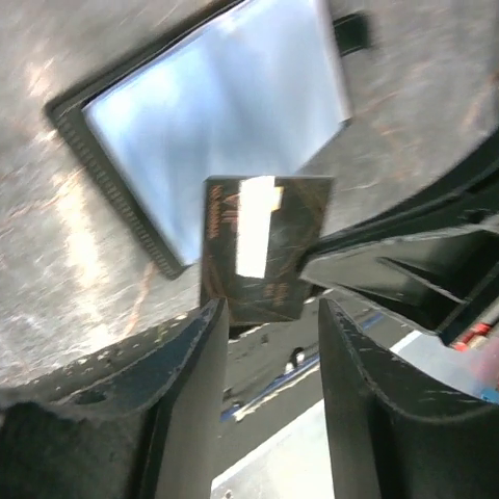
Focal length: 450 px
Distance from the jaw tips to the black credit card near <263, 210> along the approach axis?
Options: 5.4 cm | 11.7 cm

5.4 cm

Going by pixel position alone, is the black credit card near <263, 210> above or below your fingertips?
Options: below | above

above

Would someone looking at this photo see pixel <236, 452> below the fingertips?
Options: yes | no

yes

